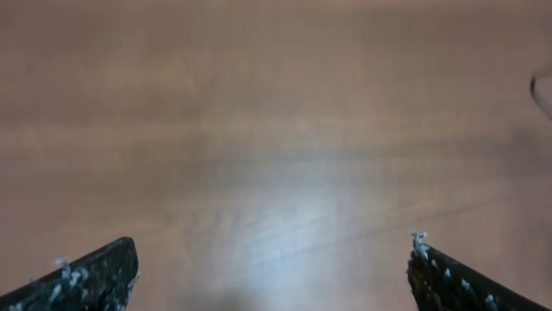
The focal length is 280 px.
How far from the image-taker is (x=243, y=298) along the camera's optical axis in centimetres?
36.0

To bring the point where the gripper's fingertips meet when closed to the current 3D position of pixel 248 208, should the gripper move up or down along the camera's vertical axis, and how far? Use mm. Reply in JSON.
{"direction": "down", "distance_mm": 43}

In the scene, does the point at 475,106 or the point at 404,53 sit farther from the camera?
the point at 404,53

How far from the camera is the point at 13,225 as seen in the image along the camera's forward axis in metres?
0.374

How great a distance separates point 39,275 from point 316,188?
38.4 cm

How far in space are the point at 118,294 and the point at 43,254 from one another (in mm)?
386

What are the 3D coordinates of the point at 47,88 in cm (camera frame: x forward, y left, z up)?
(47.1, 39.1, 11.5)

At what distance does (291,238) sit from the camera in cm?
39.8

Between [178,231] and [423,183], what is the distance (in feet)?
1.259

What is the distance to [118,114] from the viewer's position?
46.0 cm

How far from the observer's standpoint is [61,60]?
500mm

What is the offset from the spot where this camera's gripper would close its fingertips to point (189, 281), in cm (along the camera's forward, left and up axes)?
(26.8, 11.3, -12.9)

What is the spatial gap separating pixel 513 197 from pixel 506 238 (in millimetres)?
77

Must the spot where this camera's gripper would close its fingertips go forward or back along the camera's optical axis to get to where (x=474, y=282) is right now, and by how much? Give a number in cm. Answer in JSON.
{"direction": "back", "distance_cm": 2.9}

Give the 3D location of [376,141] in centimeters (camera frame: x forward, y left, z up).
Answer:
(48.0, -17.1, 2.5)

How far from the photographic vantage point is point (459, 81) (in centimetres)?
55.9

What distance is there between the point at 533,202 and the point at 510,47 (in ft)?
1.217

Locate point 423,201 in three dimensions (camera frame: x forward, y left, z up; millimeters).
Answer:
(439, -230, -72)

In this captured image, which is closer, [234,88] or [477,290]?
[477,290]

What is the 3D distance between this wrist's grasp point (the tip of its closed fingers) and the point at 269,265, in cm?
30.7

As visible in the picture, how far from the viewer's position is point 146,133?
0.450m

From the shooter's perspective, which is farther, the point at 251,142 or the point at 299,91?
the point at 299,91

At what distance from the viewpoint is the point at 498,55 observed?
60.1 cm

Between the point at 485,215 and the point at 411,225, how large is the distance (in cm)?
12.7

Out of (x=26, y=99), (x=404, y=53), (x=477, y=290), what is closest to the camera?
(x=477, y=290)

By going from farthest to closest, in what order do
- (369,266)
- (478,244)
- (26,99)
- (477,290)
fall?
(26,99), (478,244), (369,266), (477,290)

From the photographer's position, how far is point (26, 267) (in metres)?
0.354
